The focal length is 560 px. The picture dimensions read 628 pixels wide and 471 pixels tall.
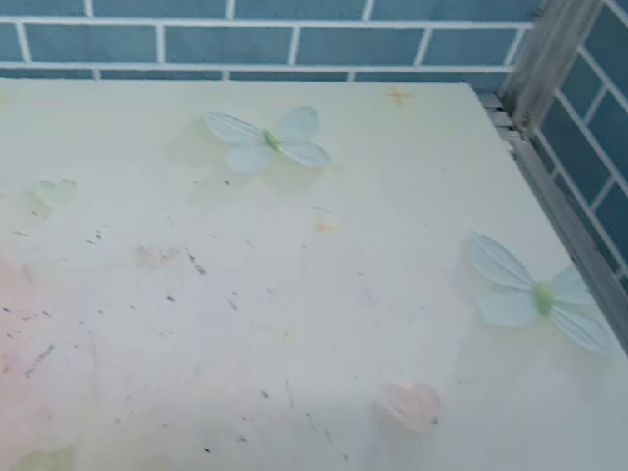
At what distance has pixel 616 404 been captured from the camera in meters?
0.393

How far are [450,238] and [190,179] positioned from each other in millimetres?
211

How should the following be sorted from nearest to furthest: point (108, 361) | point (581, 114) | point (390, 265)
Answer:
point (108, 361)
point (390, 265)
point (581, 114)

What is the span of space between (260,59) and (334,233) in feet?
0.704

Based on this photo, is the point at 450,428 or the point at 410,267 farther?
the point at 410,267

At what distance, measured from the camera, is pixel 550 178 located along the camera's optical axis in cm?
59.7

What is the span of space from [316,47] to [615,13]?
0.252 metres

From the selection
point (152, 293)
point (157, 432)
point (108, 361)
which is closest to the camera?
point (157, 432)

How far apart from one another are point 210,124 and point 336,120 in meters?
0.119

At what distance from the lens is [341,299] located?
0.409 meters

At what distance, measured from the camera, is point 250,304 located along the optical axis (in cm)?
38.9

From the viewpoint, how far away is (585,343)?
0.422 m

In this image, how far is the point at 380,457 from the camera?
0.331 m

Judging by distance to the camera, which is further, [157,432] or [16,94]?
[16,94]

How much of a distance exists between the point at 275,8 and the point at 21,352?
37.5 centimetres

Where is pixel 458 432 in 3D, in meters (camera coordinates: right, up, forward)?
(0.084, -0.113, 0.355)

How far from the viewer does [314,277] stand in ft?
1.374

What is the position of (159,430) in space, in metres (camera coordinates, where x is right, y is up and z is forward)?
(-0.091, -0.107, 0.310)

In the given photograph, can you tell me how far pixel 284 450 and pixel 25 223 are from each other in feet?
0.828

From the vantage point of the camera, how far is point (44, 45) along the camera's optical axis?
52.0cm

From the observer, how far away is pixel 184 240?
418 millimetres

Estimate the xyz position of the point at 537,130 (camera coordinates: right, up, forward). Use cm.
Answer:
(22.2, 9.7, 66.2)

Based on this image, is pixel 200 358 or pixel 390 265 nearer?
pixel 200 358
